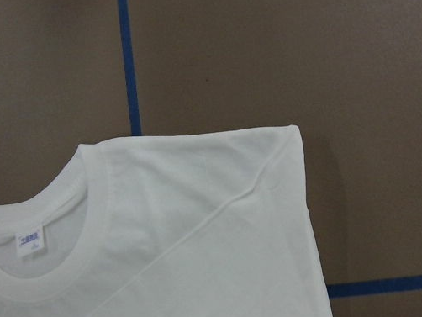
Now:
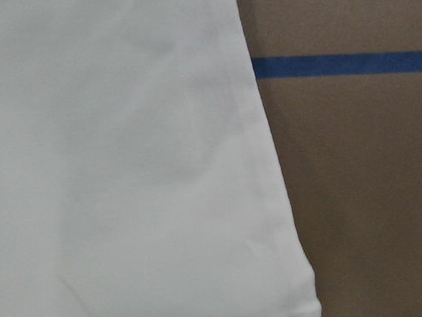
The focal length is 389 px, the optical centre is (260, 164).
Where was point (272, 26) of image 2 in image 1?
[382, 259]
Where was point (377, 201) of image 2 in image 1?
out of view
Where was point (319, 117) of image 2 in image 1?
out of view
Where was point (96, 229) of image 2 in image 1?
out of view
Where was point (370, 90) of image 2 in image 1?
out of view
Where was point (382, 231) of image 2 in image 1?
out of view
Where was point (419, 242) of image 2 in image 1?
out of view
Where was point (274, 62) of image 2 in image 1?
[387, 282]
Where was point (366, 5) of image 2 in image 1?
out of view
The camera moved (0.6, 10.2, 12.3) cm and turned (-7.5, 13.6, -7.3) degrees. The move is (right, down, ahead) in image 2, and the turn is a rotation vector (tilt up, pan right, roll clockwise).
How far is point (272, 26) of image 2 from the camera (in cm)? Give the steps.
In image 1: (382, 259)
Lens distortion: small
Without the rotation = (382, 259) rotated by (7.5, -13.6, 7.3) degrees = (275, 212)
Shift in y = 212 - 26 = 186 px
Pixels from centre = 212 - 164 = 48 px
Depth = (focal length * move down - pixels from centre * move ahead) / shift = (389 * 10.2 - 48 * 12.3) / 186 = (3967.8 - 590.4) / 186 = 3377.4 / 186 = 18.2 cm
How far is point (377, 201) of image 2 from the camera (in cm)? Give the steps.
In image 1: out of view, so can't triangulate
Estimated depth ~ 18.2 cm
